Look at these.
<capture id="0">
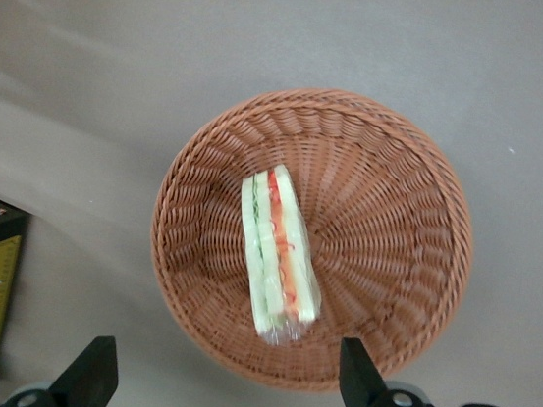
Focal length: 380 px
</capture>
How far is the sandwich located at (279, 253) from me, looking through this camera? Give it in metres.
0.309
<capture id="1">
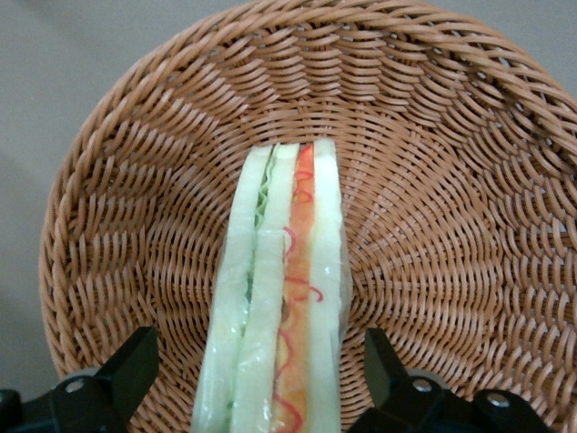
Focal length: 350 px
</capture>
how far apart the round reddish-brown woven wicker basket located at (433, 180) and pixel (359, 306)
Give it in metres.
0.087
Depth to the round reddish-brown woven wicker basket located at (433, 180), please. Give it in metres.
0.200
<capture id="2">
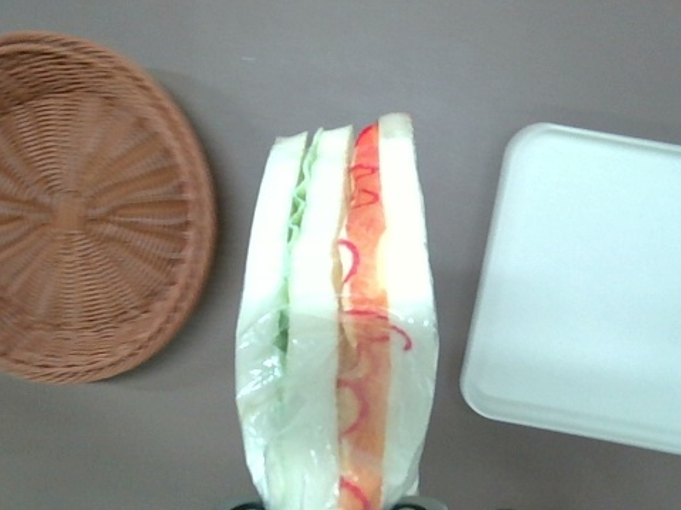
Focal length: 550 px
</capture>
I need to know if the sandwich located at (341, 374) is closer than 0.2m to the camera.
Yes.
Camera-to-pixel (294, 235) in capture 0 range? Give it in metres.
0.316
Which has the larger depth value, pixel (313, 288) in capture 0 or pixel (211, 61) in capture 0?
pixel (211, 61) in capture 0
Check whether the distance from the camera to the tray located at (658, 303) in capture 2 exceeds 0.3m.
Yes.
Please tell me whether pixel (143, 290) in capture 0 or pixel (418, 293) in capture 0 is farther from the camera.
pixel (143, 290) in capture 0
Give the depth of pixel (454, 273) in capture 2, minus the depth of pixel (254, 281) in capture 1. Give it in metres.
0.354
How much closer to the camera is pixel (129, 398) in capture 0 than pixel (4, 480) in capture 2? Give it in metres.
0.097
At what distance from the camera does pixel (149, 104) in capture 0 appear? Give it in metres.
0.392
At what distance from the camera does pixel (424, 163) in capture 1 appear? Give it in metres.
0.200
